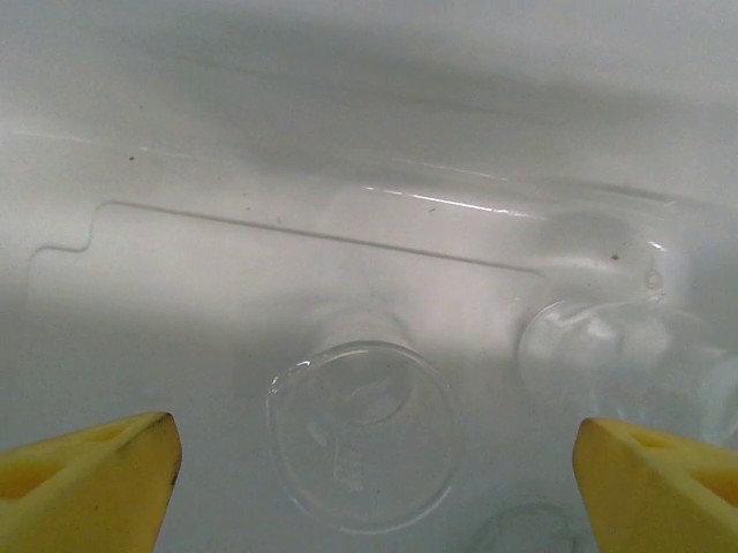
From the viewpoint of this photo, point [443, 272] is one hundred seventy millimetres away.
From the viewpoint of this photo, point [698, 269] is one hundred seventy-four millimetres away.
From the viewpoint of this photo, point [241, 145] is one hundred sixty-seven millimetres away.
From the viewpoint of this photo, point [460, 505] is one hundred seventy-four millimetres away.
